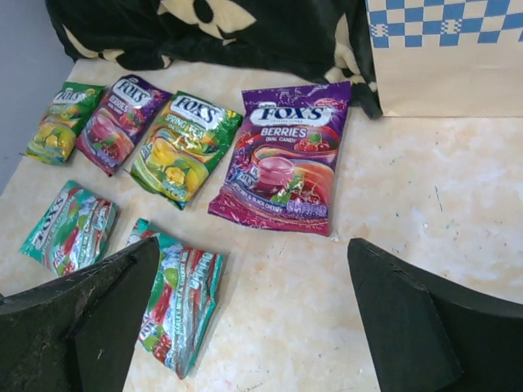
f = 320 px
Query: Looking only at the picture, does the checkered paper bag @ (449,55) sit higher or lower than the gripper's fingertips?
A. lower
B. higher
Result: B
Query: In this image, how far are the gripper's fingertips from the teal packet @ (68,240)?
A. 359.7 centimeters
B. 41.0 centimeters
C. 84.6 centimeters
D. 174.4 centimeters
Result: B
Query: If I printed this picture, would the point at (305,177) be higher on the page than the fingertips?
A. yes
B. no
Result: A
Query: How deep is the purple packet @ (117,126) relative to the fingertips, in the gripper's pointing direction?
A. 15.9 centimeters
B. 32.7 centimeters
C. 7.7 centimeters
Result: B
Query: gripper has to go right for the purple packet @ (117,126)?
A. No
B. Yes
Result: A
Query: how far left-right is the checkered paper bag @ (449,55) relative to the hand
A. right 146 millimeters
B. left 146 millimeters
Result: A
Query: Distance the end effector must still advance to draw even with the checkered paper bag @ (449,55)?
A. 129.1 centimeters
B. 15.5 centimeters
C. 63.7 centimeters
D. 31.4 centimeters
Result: B
